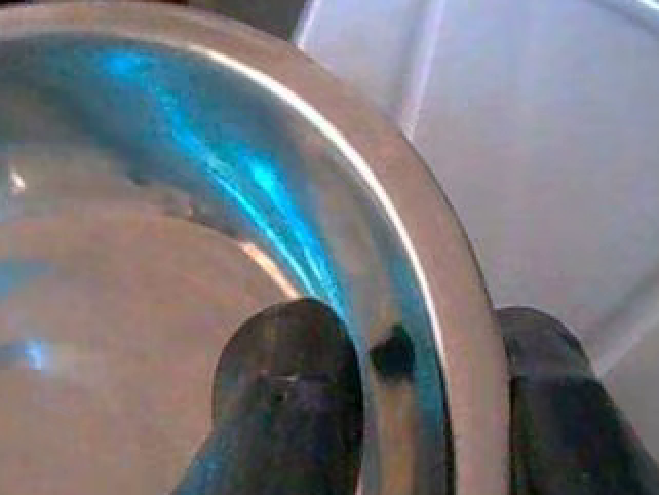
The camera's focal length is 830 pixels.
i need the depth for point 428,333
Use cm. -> About 8.2 cm from the camera.
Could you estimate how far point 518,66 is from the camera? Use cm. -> Estimated at 15.3 cm.
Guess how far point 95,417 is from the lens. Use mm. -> About 134 mm.
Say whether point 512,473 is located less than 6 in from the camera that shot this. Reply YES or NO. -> YES
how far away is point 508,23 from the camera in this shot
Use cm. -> I'd say 16.1 cm.
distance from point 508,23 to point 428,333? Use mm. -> They're about 98 mm apart.
